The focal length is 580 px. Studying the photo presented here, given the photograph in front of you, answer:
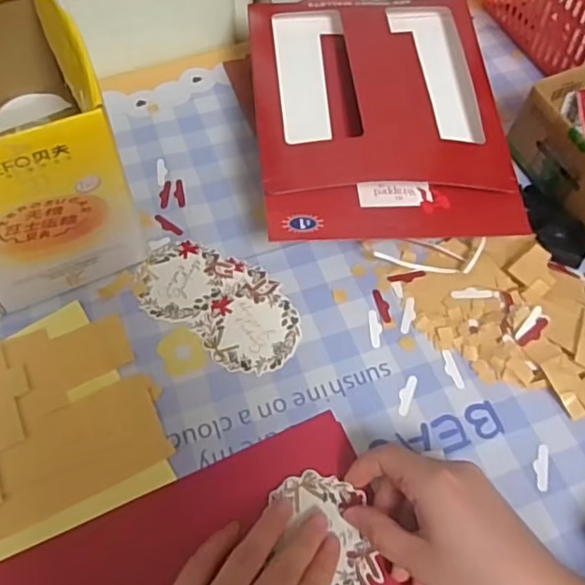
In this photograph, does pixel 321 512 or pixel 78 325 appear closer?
pixel 321 512

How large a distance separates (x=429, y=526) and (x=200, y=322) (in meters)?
0.197

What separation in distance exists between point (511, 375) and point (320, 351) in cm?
13.0

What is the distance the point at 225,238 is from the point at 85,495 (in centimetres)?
20.4

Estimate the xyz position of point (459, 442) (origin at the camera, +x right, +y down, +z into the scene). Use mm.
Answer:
(106, 93, 386)

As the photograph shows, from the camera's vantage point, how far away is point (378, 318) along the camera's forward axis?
1.397ft

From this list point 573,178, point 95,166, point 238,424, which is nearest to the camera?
point 95,166

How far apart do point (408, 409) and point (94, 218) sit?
0.795 ft

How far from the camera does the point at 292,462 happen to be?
1.234 feet

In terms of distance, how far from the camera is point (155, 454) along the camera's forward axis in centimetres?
37.4

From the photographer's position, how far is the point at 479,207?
0.425 meters

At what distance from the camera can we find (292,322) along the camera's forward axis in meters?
0.420

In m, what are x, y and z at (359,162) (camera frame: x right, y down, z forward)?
(0.049, -0.100, 0.427)

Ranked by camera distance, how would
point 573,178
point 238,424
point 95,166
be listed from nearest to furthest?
point 95,166, point 238,424, point 573,178

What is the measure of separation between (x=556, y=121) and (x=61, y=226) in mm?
366

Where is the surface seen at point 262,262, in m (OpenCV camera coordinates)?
(-0.025, -0.026, 0.444)

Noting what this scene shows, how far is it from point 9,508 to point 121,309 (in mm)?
141

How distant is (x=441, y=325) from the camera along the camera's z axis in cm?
42.1

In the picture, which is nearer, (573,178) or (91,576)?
(91,576)

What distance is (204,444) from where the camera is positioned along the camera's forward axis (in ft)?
1.244

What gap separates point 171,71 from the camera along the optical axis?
0.545 meters

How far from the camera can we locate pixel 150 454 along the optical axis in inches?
14.71
